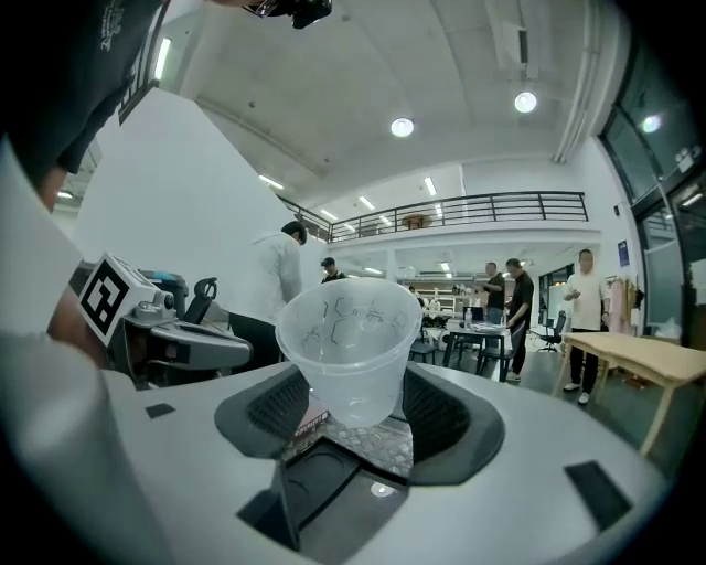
### camera to the point at <478, 193> distance pls
A) 3.49 m
B) 5.25 m
A) 3.49 m

### Give an estimate of the distance between the point at <281, 208> and the point at <402, 203>.
A) 34.28 m
B) 5.73 m
C) 10.40 m
D) 18.88 m
B) 5.73 m

### Seen from the camera, which is farther off, the point at <349, 240> or the point at <372, 209>?
A) the point at <372, 209>
B) the point at <349, 240>
A) the point at <372, 209>

### The point at <470, 234> vs the point at <281, 208>: how much deeper into the scene is the first?
A) 0.52 m
B) 5.19 m
C) 2.42 m
D) 1.13 m
A) 0.52 m

